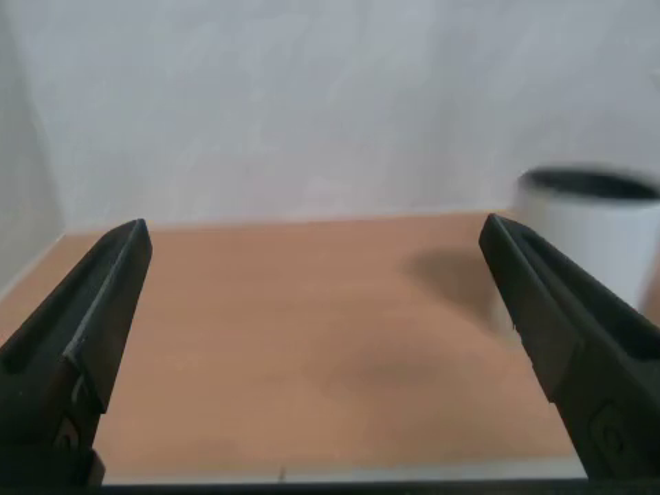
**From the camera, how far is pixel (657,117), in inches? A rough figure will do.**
37

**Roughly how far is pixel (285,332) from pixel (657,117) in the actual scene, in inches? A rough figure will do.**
34

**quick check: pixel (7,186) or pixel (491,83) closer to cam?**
pixel (7,186)

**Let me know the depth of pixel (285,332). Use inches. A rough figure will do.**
23

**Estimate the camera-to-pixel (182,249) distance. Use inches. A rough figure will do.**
31

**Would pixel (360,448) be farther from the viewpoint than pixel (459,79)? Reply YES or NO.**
NO

